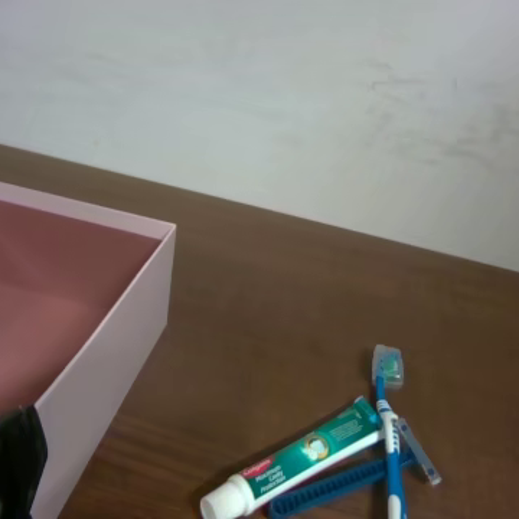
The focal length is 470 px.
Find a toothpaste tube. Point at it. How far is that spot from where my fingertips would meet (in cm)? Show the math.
Where the fingertips would meet: pixel (267, 430), depth ≈ 9.5 cm
Toothpaste tube: pixel (348, 433), depth ≈ 30.7 cm
Ahead = object depth - fingertip depth = 30.7 - 9.5 = 21.2 cm
Right of the fingertips ≈ 5.3 cm
Down from the fingertips ≈ 8.0 cm
Distance = √(ahead² + right² + down²) = √(21.2² + 5.3² + 8.0²) = 23.3 cm
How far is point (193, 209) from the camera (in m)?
0.601
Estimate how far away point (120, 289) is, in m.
0.375
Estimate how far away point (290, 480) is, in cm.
26.3
